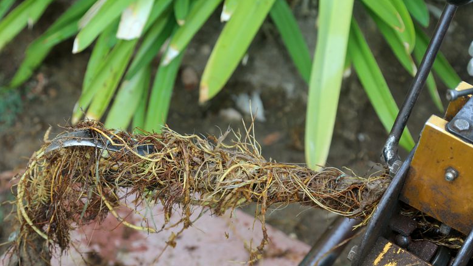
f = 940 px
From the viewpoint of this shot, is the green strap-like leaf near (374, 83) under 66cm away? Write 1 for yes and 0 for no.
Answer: 0
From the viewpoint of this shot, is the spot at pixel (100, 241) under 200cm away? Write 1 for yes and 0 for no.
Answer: 1
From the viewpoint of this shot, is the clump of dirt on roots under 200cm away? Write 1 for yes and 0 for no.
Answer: 1
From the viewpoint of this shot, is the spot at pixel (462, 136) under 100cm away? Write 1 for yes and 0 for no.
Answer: 1
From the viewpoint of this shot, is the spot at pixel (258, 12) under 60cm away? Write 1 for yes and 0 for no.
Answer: 0
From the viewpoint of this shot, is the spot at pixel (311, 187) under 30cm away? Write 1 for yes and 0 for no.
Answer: 0
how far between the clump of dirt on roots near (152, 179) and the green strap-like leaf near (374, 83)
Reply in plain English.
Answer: The vector from the clump of dirt on roots near (152, 179) to the green strap-like leaf near (374, 83) has a length of 42.7cm.
